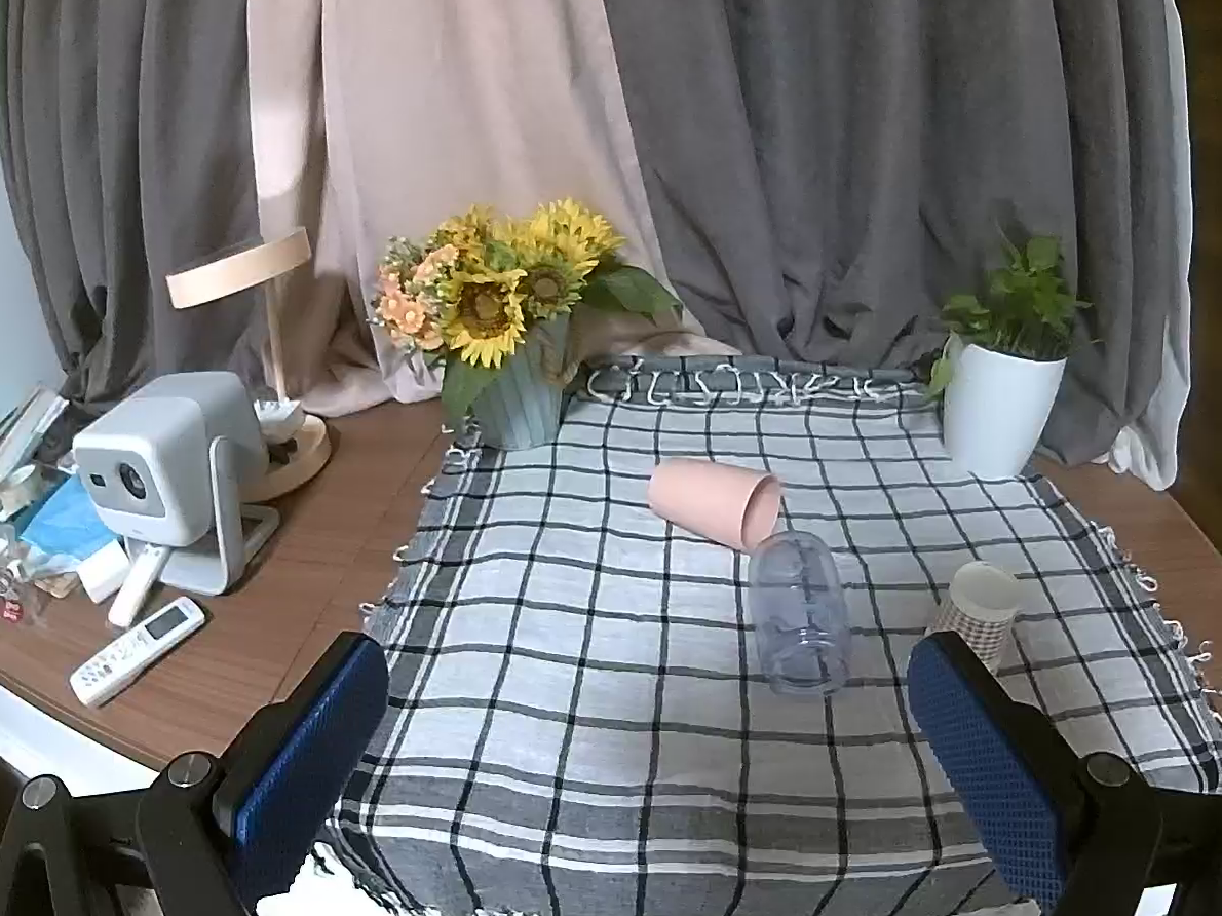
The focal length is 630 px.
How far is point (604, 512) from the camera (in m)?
0.618
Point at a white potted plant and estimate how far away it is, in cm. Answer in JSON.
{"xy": [1005, 377], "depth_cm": 58.0}
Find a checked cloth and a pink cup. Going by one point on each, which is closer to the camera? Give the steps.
Checked cloth: pixel (584, 685), depth ≈ 43.8 cm
Pink cup: pixel (715, 503), depth ≈ 54.2 cm
Depths: 43.8 < 54.2
Answer: checked cloth
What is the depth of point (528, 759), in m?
0.381
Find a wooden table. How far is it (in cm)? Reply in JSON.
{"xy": [287, 613], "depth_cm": 49.9}
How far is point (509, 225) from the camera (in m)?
0.617
